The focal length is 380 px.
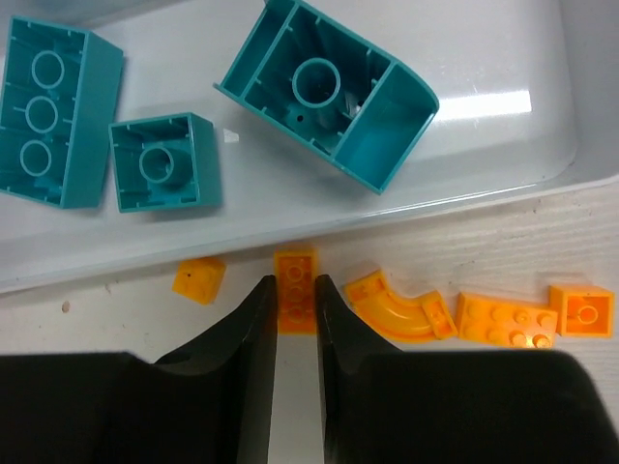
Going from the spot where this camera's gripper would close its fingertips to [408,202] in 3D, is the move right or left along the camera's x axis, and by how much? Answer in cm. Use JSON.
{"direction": "right", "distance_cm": 4.1}

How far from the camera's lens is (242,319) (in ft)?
0.326

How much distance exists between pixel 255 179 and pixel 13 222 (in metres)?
0.114

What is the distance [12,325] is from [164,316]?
0.264 feet

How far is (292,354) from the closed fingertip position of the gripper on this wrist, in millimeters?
32

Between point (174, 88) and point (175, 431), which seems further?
point (174, 88)

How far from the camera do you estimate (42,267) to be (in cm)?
16.9

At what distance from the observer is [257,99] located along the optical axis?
4.24 inches

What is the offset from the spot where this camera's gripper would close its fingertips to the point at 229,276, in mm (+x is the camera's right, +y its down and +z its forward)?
(-29, -2, 10)

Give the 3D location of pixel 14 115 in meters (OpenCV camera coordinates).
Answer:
(-0.110, -0.044, 0.140)

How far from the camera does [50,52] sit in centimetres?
13.3

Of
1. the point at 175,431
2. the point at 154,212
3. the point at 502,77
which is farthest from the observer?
the point at 154,212

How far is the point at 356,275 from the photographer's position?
0.151 meters

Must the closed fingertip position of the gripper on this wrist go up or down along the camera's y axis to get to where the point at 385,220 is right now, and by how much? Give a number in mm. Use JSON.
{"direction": "up", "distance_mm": 24}

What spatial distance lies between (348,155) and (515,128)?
0.220 feet

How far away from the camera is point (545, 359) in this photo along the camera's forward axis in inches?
1.32

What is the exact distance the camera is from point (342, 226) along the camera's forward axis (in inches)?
5.83

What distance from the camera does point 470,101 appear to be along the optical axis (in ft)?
0.443

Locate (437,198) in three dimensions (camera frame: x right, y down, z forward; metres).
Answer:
(0.046, -0.013, 0.140)

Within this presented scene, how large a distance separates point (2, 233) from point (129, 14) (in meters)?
0.111

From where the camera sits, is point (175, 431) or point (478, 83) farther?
point (478, 83)

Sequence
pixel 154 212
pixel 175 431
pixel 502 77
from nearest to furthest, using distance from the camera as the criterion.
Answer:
1. pixel 175 431
2. pixel 502 77
3. pixel 154 212

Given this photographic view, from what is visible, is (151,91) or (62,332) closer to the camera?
(151,91)

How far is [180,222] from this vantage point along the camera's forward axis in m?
0.157

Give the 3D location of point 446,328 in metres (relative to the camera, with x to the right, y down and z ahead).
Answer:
(0.050, 0.035, 0.141)

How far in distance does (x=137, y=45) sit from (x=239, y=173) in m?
0.066

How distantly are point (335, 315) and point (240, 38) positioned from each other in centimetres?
11.1
